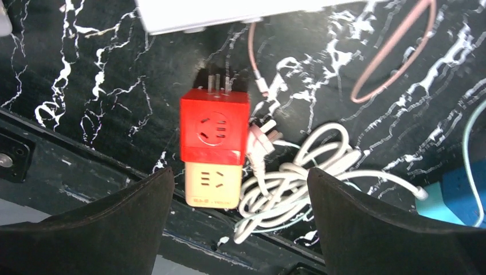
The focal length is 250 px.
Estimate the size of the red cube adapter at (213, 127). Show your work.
Real size ≈ 13.7 cm
Opposite edges: (208, 206), (217, 75)
Size in pixels = sqrt((217 - 208)^2 + (206 - 75)^2) = 131 px
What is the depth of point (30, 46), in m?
0.242
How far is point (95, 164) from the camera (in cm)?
31.3
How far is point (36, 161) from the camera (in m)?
0.310
